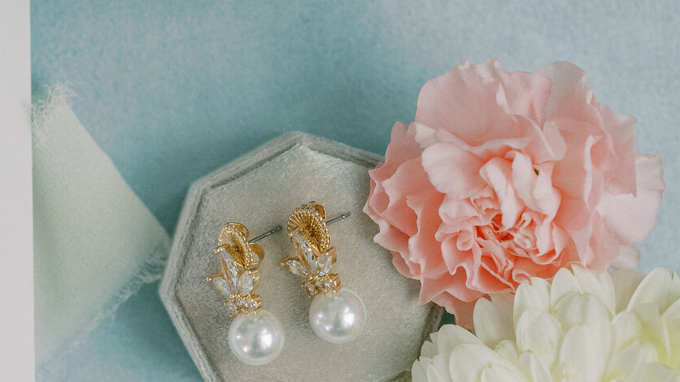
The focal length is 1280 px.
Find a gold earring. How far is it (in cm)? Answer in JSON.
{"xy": [245, 297], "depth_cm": 25.0}
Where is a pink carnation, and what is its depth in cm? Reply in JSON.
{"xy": [510, 184], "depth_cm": 24.4}
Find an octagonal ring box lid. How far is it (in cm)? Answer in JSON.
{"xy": [358, 266], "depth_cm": 26.0}
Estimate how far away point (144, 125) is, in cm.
26.8
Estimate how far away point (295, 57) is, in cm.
27.3
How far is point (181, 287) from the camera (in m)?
0.257
